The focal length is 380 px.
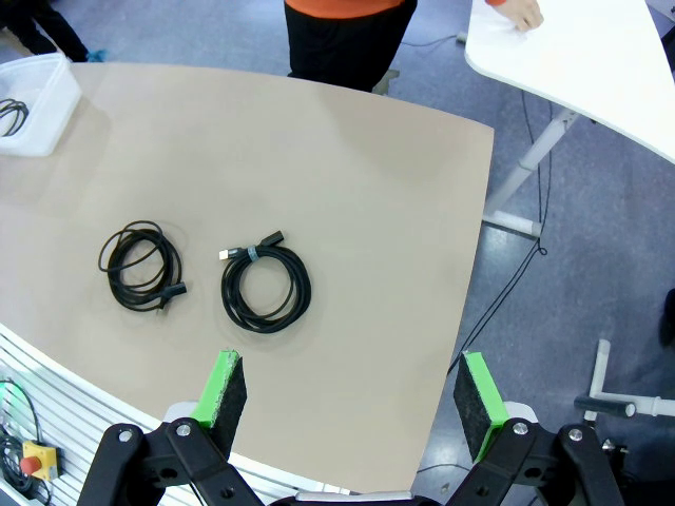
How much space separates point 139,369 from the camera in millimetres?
507

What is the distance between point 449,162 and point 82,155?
67.3 centimetres

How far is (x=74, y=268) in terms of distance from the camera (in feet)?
1.80

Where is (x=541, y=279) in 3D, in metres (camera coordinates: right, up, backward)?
(0.824, -0.070, -1.417)

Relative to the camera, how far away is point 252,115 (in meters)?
0.60

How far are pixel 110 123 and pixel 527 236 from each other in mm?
1496

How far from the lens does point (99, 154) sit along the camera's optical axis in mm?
602

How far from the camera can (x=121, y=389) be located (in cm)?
50.0

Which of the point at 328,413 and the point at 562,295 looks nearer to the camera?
the point at 328,413

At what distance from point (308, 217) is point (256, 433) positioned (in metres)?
0.32

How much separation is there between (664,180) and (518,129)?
3.149ft

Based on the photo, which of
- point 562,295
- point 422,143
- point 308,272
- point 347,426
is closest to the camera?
point 347,426

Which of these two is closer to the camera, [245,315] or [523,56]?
[245,315]

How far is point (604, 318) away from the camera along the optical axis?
4.472 ft

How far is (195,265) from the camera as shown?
0.54 metres

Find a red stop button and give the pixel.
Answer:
(34,462)

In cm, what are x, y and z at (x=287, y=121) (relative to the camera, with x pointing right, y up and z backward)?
(-8.6, 23.1, -59.7)

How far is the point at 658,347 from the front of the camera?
51.66 inches
